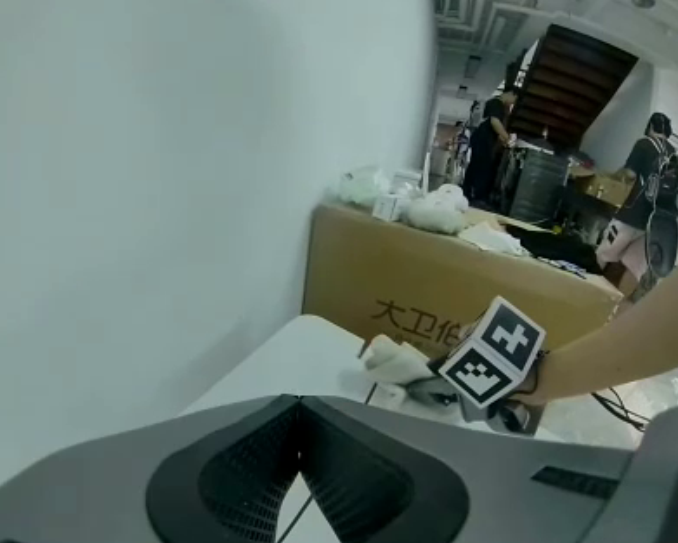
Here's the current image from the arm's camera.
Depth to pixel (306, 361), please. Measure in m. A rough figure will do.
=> 0.42 m
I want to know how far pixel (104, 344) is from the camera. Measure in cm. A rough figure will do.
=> 25 cm
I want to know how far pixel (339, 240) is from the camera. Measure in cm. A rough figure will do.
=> 71 cm
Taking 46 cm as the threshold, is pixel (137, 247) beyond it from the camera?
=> no
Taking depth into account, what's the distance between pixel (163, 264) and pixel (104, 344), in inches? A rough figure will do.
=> 5 in
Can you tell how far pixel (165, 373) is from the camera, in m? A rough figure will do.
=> 0.36 m
